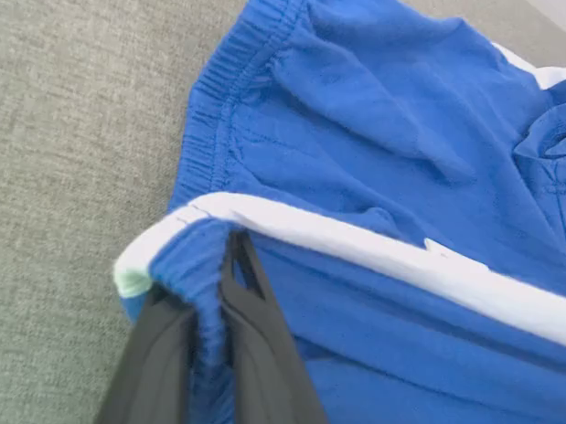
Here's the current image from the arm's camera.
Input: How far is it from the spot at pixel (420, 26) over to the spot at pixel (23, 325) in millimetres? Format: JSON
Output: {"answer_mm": 204}
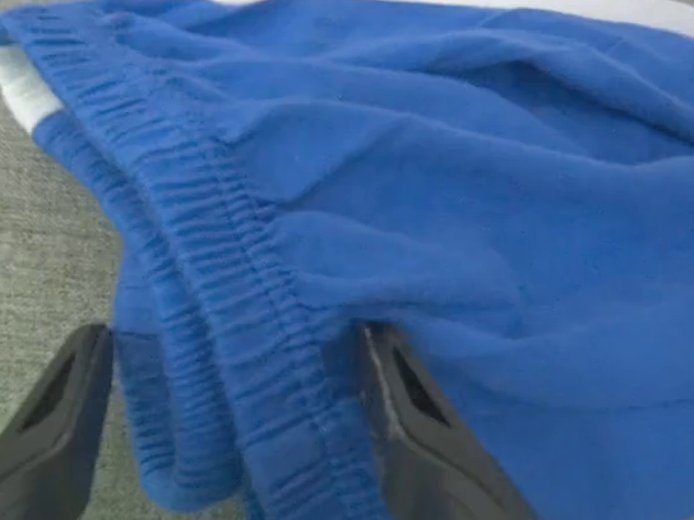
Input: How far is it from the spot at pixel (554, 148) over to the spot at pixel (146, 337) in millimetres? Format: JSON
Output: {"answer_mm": 98}
